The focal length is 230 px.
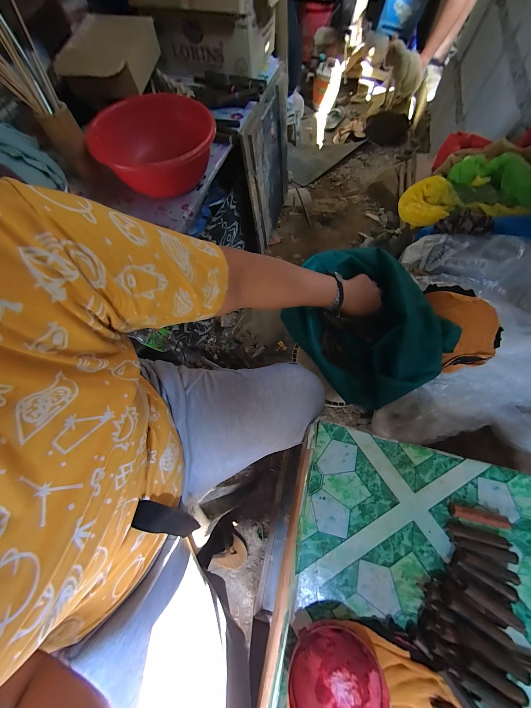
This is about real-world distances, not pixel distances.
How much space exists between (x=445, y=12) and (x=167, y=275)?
7.976 ft

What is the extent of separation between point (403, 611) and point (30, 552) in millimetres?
369

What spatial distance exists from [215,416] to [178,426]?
6.1 centimetres

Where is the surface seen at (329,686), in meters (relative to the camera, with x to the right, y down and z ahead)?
(0.064, 0.331, 0.229)

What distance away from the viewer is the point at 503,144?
55.2 cm

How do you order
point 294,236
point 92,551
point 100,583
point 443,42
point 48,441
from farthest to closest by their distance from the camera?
point 443,42 → point 294,236 → point 100,583 → point 92,551 → point 48,441

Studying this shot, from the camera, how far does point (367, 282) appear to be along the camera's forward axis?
1.507 feet

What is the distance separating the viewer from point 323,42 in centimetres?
149.1

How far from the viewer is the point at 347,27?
4.399 feet

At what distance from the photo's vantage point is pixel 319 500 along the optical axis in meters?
0.292

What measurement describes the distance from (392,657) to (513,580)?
15.8 cm

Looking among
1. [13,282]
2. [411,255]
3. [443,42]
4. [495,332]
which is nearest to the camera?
[13,282]

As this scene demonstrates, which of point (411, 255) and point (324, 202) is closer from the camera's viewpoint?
point (411, 255)

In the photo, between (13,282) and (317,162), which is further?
(317,162)

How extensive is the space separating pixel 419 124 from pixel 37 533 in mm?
2305

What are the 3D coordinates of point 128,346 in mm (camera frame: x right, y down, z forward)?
(-160, -8, 268)

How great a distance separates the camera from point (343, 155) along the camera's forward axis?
4.863 ft

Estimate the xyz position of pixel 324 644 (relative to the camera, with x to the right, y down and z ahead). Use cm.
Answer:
(6.1, 30.2, 23.9)

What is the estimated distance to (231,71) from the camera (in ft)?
2.568

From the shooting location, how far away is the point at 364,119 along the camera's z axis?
4.991 feet

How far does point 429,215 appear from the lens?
575 millimetres

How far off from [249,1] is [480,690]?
144.6 centimetres

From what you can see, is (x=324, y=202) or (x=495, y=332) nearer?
(x=495, y=332)
